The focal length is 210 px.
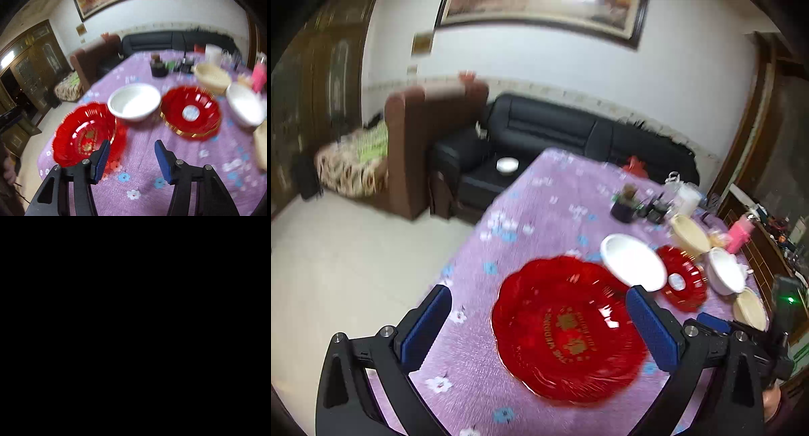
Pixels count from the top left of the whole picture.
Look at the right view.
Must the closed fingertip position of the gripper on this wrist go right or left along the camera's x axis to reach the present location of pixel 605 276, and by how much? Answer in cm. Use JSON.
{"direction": "right", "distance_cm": 9.8}

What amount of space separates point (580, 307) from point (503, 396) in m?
0.167

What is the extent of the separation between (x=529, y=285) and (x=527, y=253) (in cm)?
8.9

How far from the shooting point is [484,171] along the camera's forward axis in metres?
1.255

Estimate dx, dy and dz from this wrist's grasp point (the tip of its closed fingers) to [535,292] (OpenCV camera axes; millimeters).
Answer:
(-4, 53, 136)

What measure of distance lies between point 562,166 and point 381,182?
1.245 metres

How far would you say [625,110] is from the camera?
4.771 ft

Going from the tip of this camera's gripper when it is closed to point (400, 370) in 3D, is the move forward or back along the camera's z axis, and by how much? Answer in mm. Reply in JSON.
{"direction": "back", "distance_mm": 85}

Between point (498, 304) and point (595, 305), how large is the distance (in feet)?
0.476

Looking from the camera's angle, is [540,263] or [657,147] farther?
[657,147]

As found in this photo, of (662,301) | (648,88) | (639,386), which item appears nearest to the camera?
(639,386)

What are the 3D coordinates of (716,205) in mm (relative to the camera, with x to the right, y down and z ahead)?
(684, -80, 582)

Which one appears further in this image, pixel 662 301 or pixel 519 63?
pixel 519 63

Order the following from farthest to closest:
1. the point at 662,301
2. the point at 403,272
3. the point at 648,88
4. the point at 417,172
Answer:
the point at 648,88 > the point at 417,172 > the point at 403,272 > the point at 662,301

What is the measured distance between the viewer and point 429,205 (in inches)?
55.32

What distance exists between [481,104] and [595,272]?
68.81 inches

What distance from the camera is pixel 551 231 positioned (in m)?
0.399

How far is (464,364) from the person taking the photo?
0.614 feet

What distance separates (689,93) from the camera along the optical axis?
1168 millimetres

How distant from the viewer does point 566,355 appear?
0.736ft

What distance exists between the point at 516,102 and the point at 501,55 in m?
0.569

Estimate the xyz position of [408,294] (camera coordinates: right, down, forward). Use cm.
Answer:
(-72.5, 38.0, 94.2)

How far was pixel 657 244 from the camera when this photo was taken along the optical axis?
444mm

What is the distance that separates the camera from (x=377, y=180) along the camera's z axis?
1.087m

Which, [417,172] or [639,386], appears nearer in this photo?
[639,386]

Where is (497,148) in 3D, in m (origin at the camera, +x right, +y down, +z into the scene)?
(-0.322, -0.600, 1.484)

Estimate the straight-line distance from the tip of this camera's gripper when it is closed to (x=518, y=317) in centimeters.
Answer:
14.6
